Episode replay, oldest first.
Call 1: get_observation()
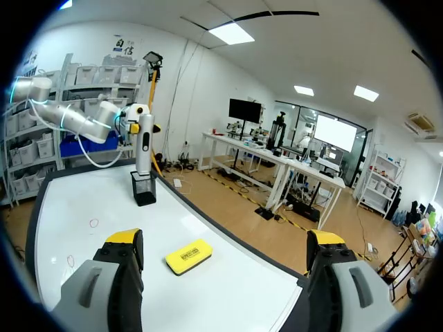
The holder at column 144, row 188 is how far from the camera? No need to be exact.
0.4 metres
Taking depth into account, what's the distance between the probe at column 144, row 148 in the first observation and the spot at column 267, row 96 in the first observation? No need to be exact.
5.6 metres
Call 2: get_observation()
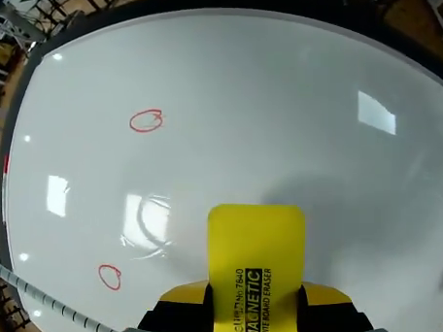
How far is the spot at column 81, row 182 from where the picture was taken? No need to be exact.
0.2 metres
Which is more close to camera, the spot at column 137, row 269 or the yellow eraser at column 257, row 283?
the yellow eraser at column 257, row 283
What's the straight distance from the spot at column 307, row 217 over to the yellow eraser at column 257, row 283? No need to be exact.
0.1 metres
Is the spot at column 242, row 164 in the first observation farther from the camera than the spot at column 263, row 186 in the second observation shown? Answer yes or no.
yes
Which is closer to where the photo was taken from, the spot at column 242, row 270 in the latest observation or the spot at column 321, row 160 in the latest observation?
the spot at column 242, row 270 in the latest observation
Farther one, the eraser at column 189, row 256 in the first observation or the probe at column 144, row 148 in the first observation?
the probe
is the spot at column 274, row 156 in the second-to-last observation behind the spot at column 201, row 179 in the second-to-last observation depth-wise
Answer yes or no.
no
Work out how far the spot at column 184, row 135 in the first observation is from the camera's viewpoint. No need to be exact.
2.9 metres
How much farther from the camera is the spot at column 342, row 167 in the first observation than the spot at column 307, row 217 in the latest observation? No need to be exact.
4.0 metres
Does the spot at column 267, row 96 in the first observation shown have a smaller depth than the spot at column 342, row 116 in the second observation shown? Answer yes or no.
no
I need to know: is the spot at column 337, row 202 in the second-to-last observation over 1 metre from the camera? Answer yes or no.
yes
